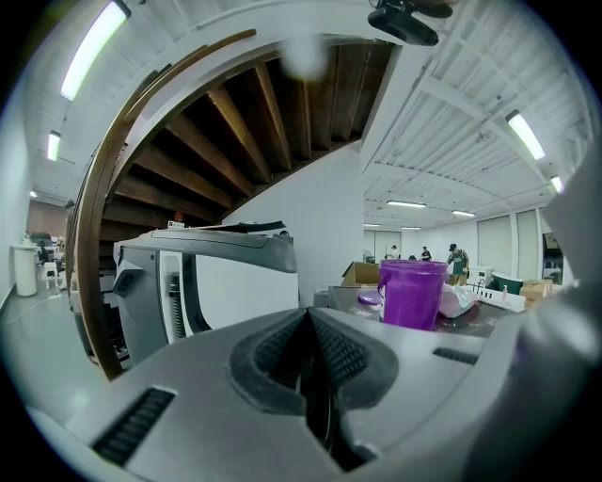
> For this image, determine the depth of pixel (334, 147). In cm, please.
It's about 155.2 centimetres away.
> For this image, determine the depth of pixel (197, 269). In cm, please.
It's about 28.1 centimetres away.
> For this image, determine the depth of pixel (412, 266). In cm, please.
It's about 23.8 centimetres away.
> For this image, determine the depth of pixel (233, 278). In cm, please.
It's about 30.5 centimetres away.
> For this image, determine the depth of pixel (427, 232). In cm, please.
It's about 444.7 centimetres away.
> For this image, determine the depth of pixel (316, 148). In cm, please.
It's about 154.3 centimetres away.
